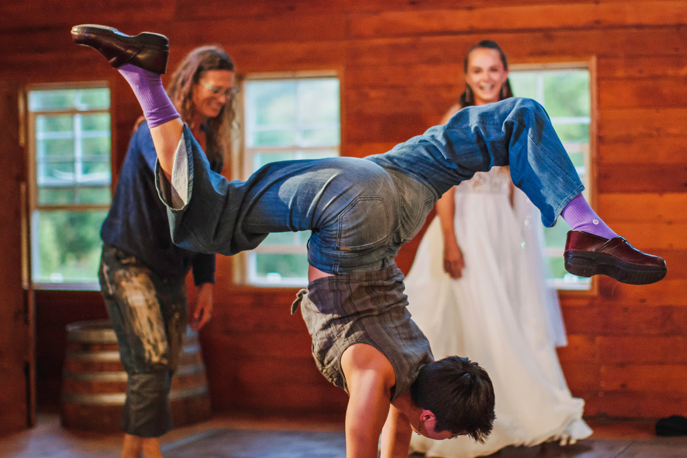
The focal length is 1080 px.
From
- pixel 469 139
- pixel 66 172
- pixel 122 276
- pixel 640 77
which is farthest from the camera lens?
pixel 66 172

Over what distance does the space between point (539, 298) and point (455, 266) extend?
45 cm

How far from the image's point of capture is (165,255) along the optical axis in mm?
4430

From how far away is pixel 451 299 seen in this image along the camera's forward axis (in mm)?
5037

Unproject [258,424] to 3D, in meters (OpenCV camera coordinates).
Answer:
(-0.47, 1.09, 5.99)

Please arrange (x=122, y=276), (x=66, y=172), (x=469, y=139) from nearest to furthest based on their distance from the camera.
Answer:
1. (x=469, y=139)
2. (x=122, y=276)
3. (x=66, y=172)

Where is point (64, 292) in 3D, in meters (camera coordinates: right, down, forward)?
(-1.76, 0.40, 6.96)

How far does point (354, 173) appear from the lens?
279 cm

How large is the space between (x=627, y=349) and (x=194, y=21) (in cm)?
322

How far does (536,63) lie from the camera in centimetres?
596

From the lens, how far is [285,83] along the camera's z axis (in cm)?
657

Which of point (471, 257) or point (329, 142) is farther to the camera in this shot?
point (329, 142)

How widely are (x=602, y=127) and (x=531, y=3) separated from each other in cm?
80

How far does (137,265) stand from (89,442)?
1554mm

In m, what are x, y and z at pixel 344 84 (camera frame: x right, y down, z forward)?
(0.01, -0.85, 6.31)

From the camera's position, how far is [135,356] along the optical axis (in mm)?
4412

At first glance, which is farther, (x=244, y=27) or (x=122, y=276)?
(x=244, y=27)

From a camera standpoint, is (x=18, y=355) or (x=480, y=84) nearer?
(x=480, y=84)

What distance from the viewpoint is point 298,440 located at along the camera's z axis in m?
5.50

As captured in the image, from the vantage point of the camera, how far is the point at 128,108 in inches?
266

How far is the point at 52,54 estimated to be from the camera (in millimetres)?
6883

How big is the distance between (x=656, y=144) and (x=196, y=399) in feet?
9.54

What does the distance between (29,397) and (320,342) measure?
3454 mm
